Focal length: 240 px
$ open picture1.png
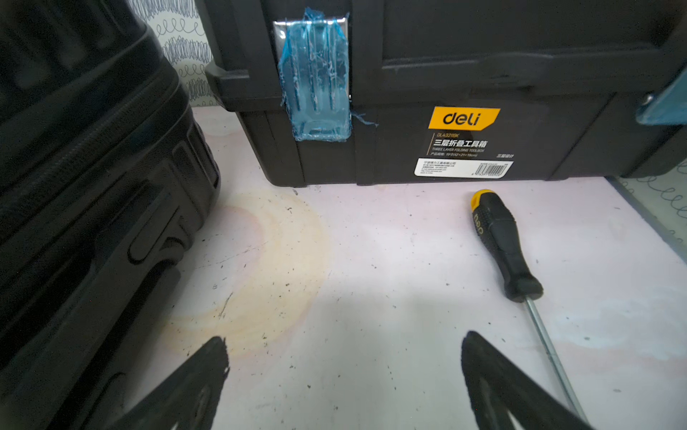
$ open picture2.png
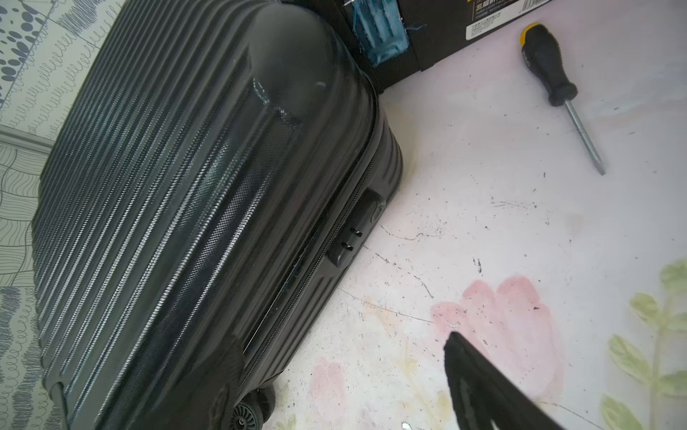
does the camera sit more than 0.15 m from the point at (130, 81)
yep

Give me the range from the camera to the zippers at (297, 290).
0.217 m

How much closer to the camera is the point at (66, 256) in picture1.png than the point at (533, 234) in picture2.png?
0.124 m

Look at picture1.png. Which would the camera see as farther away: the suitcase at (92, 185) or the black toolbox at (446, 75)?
the black toolbox

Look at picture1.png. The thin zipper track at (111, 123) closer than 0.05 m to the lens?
nope

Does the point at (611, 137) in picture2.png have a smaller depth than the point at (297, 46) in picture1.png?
nope

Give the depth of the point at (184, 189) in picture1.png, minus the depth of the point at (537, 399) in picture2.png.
-0.038 m

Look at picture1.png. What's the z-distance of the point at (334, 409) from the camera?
0.139 m

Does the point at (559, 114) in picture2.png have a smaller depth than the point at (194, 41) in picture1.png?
yep

